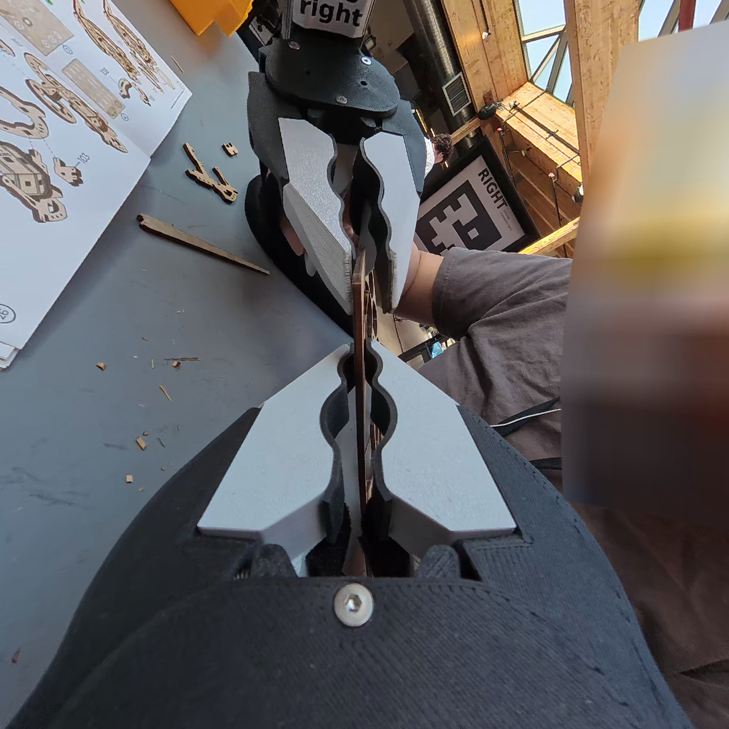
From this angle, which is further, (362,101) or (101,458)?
(362,101)

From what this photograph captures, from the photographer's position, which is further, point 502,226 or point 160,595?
point 502,226

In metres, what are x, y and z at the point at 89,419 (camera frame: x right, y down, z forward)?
(-0.092, 0.018, 0.110)

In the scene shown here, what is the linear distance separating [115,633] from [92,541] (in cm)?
6.3

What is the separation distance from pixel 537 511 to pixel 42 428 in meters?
0.136

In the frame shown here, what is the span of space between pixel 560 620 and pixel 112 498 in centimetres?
12.4

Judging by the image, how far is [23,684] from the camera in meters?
0.073

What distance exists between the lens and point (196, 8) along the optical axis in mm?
344

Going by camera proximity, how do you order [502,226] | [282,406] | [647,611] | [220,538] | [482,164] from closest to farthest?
[220,538] → [282,406] → [647,611] → [482,164] → [502,226]

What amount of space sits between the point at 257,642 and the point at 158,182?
236 millimetres

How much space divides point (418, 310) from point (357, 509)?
0.328 metres

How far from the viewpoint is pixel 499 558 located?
0.192 feet

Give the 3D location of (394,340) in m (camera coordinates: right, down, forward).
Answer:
(0.297, -0.236, 3.317)

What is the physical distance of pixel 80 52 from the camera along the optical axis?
174 millimetres

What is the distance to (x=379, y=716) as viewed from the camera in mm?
39

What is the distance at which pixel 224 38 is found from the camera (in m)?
0.448

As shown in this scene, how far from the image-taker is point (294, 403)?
0.319 ft

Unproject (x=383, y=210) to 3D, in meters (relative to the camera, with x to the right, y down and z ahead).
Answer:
(0.009, -0.073, 0.159)

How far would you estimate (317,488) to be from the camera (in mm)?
72

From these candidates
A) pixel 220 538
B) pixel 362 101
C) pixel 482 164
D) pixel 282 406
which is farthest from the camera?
pixel 482 164

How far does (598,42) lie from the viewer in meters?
3.551

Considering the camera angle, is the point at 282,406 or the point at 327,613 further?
the point at 282,406

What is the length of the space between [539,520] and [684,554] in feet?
0.953
